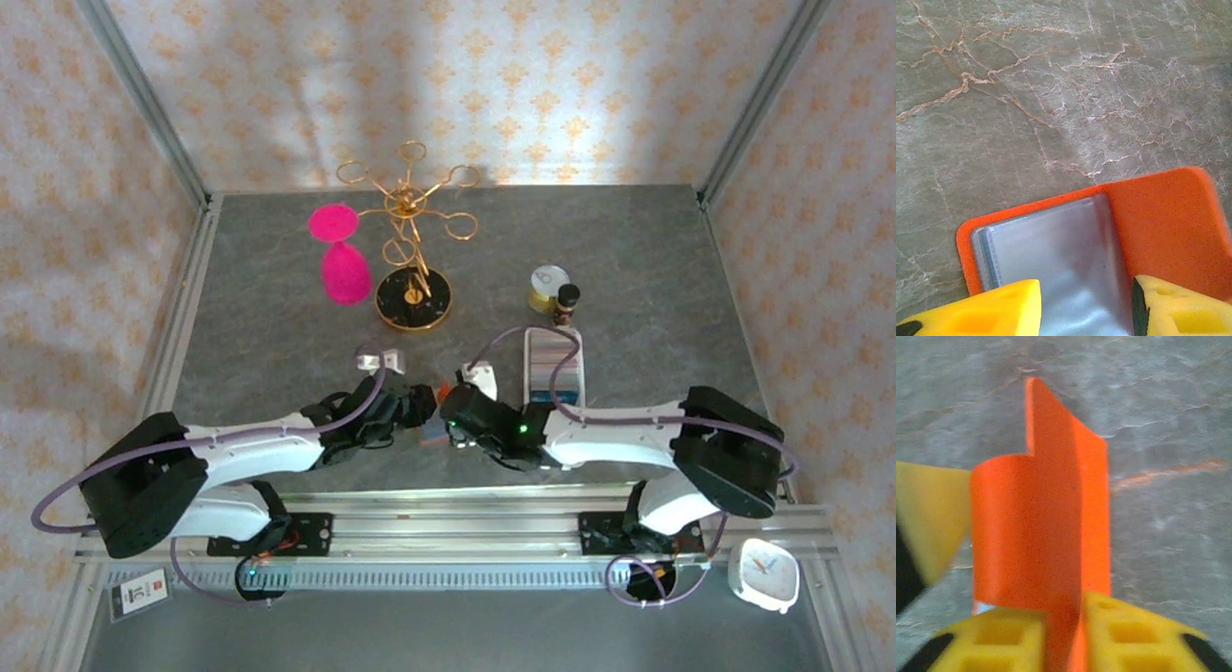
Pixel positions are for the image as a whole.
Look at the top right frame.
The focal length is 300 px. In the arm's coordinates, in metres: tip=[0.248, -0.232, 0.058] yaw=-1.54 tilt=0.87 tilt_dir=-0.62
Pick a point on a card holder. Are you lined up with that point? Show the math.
Card holder: at (1161, 227)
Spot straight below the gripper: (1026, 279)
Offset right in the image ~ 0.037 m
Offset up in the image ~ 0.021 m
Image right, in the arm's axes = (cos(yaw), sin(yaw)) = (cos(-1.54), sin(-1.54)) = (0.031, -1.000)
Image up, in the arm's axes = (-sin(yaw), cos(yaw)) = (1.000, 0.031)
Move = offset right * image right + offset up * image up = 0.037 * (0.031, -1.000) + 0.021 * (1.000, 0.031) = (0.022, -0.036) m
New position = tip + move = (0.248, -0.232) + (0.022, -0.036) = (0.270, -0.268) m
Length of the move = sqrt(0.022**2 + (-0.036)**2) = 0.042 m
Lined up (within 0.02 m)? 0.042 >= 0.02, so no
